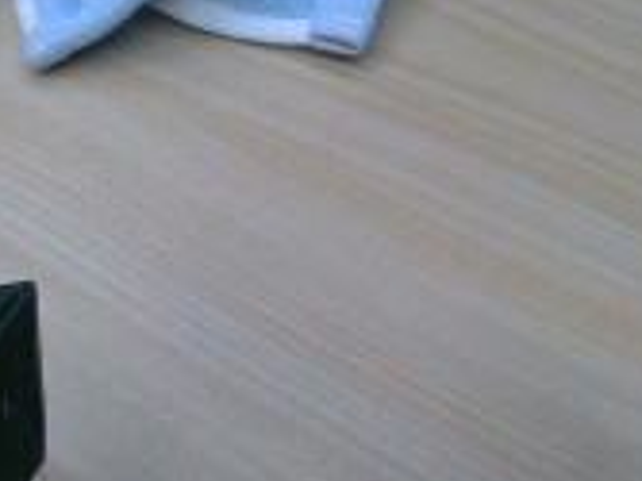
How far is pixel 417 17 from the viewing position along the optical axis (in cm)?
21.1

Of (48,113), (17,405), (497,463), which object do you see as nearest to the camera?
(17,405)

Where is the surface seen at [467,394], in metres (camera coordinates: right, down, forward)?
(0.025, 0.026, 0.144)

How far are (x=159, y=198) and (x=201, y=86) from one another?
1.36 inches

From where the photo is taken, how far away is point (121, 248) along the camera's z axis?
0.157 metres

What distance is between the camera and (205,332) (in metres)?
0.147

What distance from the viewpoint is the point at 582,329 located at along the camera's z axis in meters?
0.155

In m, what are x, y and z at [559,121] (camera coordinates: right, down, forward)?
(0.053, -0.027, 0.192)

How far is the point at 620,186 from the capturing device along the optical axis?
180 millimetres

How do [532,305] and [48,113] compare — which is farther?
[48,113]

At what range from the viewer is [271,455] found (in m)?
0.133

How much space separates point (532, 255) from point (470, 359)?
0.093 feet

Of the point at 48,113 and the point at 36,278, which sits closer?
the point at 36,278

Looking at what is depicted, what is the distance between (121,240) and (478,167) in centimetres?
7.6

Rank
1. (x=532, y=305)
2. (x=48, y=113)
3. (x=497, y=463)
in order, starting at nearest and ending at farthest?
(x=497, y=463)
(x=532, y=305)
(x=48, y=113)

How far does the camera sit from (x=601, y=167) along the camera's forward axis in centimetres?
18.3

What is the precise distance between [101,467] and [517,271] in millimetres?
85

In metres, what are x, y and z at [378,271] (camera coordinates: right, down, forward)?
(0.011, 0.006, 0.159)

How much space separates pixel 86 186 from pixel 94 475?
62 mm

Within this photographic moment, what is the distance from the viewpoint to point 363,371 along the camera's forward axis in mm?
145

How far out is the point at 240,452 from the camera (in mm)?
133

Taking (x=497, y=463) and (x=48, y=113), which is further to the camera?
(x=48, y=113)

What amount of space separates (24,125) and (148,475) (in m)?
0.085
